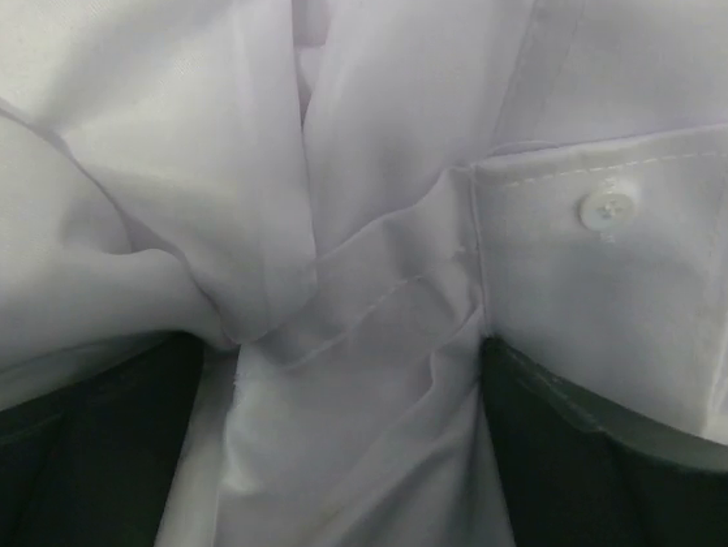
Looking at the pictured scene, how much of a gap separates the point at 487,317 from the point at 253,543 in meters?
0.07

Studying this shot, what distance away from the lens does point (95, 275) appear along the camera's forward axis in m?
0.09

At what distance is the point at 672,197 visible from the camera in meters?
0.11

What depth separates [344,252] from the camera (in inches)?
4.15

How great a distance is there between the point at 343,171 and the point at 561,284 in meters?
0.05

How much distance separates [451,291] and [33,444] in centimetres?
8.1

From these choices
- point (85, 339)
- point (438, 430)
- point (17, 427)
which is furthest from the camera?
point (438, 430)

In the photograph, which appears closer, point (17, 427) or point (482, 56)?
point (17, 427)

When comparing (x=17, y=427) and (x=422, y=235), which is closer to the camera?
(x=17, y=427)

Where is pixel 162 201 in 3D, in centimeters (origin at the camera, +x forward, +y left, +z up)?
(10.1, 4.0, 1.4)

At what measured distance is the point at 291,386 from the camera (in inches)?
4.52

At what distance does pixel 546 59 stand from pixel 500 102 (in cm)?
1.2

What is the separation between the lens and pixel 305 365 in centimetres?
11.5

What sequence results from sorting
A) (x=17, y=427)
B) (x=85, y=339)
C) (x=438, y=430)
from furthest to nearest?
1. (x=438, y=430)
2. (x=85, y=339)
3. (x=17, y=427)

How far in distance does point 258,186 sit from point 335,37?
32 millimetres

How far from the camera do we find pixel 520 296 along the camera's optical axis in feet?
0.37

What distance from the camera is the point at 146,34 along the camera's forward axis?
9.7 centimetres

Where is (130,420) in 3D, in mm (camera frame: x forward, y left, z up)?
(97, 45, -28)

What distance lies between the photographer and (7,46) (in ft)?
0.32

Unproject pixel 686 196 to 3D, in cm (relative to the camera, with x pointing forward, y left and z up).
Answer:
(10.7, -6.8, 1.6)

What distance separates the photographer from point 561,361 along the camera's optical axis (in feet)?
0.38

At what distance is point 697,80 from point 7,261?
133mm
